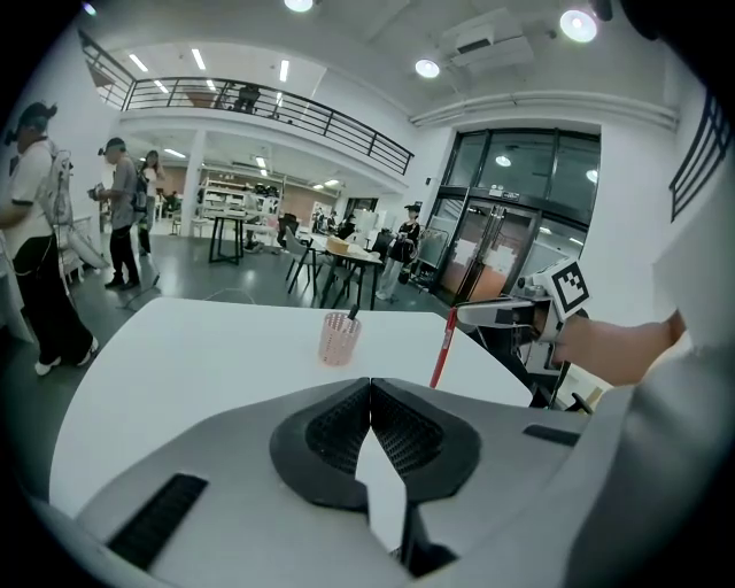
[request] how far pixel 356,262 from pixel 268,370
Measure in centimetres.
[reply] 160.0
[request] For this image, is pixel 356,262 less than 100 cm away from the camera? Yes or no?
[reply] No.
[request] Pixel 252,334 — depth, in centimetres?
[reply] 38.5
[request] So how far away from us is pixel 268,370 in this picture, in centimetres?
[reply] 31.5
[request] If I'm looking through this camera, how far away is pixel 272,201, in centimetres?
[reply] 353.4
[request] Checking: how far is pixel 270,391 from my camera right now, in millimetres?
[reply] 276
